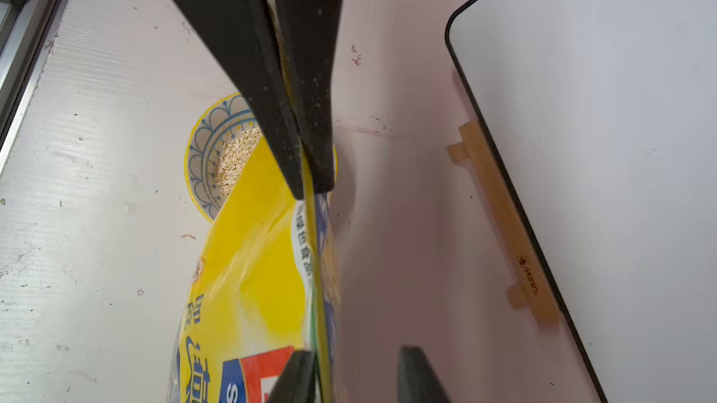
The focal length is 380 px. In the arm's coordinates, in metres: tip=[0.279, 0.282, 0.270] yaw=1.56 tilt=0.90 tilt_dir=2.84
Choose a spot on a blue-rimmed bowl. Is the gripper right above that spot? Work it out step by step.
Blue-rimmed bowl: at (228, 117)
Where the gripper would land: (249, 334)
Offset right in the image ≈ -0.039 m
Offset up in the image ≈ 0.160 m
Image right, in the arm's axes = (cos(yaw), sin(yaw)) = (cos(1.56), sin(1.56)) = (0.011, 1.000)
Image up, in the arm's axes = (-sin(yaw), cos(yaw)) = (-1.000, 0.011)
Move = offset right * image right + offset up * image up = -0.039 * (0.011, 1.000) + 0.160 * (-1.000, 0.011) = (-0.160, -0.037) m
New position = tip + move = (0.279, 0.282) + (-0.160, -0.037) = (0.119, 0.245) m
Length of the move = sqrt((-0.160)^2 + (-0.037)^2) = 0.164 m
Lined up (within 0.02 m)? 0.164 >= 0.02, so no
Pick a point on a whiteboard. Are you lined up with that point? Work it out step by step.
Whiteboard: at (677, 58)
Where the gripper would land: (249, 334)
Offset right in the image ≈ 0.280 m
Offset up in the image ≈ 0.186 m
Image right, in the arm's axes = (cos(yaw), sin(yaw)) = (cos(1.56), sin(1.56)) = (0.011, 1.000)
Image up, in the arm's axes = (-sin(yaw), cos(yaw)) = (-1.000, 0.011)
Move = offset right * image right + offset up * image up = 0.280 * (0.011, 1.000) + 0.186 * (-1.000, 0.011) = (-0.183, 0.282) m
New position = tip + move = (0.279, 0.282) + (-0.183, 0.282) = (0.096, 0.564) m
Length of the move = sqrt((-0.183)^2 + 0.282^2) = 0.336 m
Lined up (within 0.02 m)? 0.336 >= 0.02, so no
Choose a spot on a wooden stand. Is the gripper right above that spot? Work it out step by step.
Wooden stand: at (530, 294)
Where the gripper would land: (249, 334)
Offset right in the image ≈ 0.250 m
Offset up in the image ≈ 0.033 m
Image right, in the arm's axes = (cos(yaw), sin(yaw)) = (cos(1.56), sin(1.56)) = (0.011, 1.000)
Image up, in the arm's axes = (-sin(yaw), cos(yaw)) = (-1.000, 0.011)
Move = offset right * image right + offset up * image up = 0.250 * (0.011, 1.000) + 0.033 * (-1.000, 0.011) = (-0.030, 0.250) m
New position = tip + move = (0.279, 0.282) + (-0.030, 0.250) = (0.249, 0.532) m
Length of the move = sqrt((-0.030)^2 + 0.250^2) = 0.252 m
Lined up (within 0.02 m)? 0.252 >= 0.02, so no
